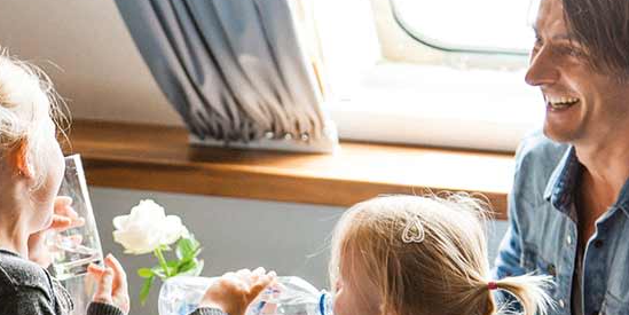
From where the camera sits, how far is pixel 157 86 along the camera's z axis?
318 centimetres

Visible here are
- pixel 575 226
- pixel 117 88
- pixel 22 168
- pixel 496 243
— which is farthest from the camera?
pixel 117 88

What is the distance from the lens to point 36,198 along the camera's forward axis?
69.9 inches

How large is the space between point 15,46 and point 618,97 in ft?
5.46

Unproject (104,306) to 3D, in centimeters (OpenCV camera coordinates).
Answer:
(-26, 18, 182)

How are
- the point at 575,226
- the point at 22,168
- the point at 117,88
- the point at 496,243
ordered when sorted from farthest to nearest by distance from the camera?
the point at 117,88 → the point at 496,243 → the point at 575,226 → the point at 22,168

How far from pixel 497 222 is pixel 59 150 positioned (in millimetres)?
1124

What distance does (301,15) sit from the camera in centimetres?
290

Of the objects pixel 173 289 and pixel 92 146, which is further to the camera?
pixel 92 146

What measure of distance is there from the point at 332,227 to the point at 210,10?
48cm

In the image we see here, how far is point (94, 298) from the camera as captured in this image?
1.84 m

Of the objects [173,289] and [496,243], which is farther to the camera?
[496,243]

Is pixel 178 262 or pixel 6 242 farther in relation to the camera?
pixel 178 262

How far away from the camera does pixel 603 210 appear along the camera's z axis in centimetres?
210

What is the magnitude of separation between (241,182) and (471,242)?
119cm

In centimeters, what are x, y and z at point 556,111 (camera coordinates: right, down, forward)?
(33, -6, 202)

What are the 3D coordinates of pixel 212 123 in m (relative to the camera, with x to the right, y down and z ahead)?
(-0.21, -0.07, 3.09)

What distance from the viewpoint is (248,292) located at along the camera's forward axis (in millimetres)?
1895

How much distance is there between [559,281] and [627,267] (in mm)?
170

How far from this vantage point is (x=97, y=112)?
3347 millimetres

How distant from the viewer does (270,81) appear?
2953 mm

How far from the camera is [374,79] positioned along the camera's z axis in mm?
3287

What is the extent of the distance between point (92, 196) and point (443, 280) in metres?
1.50
